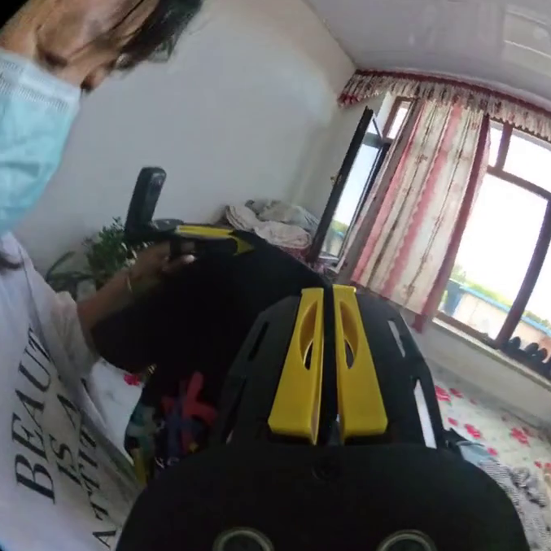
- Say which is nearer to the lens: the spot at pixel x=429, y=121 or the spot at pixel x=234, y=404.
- The spot at pixel x=234, y=404
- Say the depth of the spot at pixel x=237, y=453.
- 5 centimetres
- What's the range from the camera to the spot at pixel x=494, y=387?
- 118 centimetres
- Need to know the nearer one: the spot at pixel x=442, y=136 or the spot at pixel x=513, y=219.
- The spot at pixel x=513, y=219
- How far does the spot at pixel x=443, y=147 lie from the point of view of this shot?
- 152 centimetres
